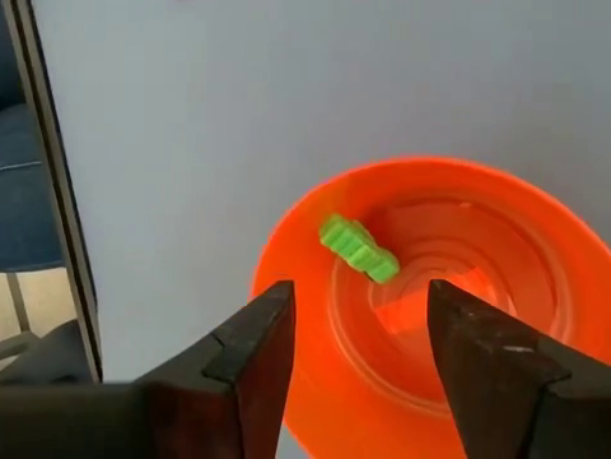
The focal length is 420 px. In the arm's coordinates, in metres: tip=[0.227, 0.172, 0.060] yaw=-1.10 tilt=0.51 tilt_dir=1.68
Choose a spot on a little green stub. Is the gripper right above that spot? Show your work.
Little green stub: at (346, 237)
Where the gripper would land: (421, 252)
Gap right in the image ≈ -0.021 m
Gap up in the image ≈ 0.008 m
Image right, in the arm's axes = (cos(yaw), sin(yaw)) = (cos(-1.10), sin(-1.10)) = (0.454, -0.891)
Image up, in the arm's axes = (-sin(yaw), cos(yaw)) = (0.891, 0.454)
Move = gap right × image right + gap up × image up = -0.021 × (0.454, -0.891) + 0.008 × (0.891, 0.454) = (-0.002, 0.022) m
Target = tip + move = (0.227, 0.172) + (-0.002, 0.022) = (0.225, 0.194) m
Distance to move = √((-0.002)² + 0.022²) = 0.022 m
Lined up (within 0.02 m)? 0.022 ≥ 0.02, so no
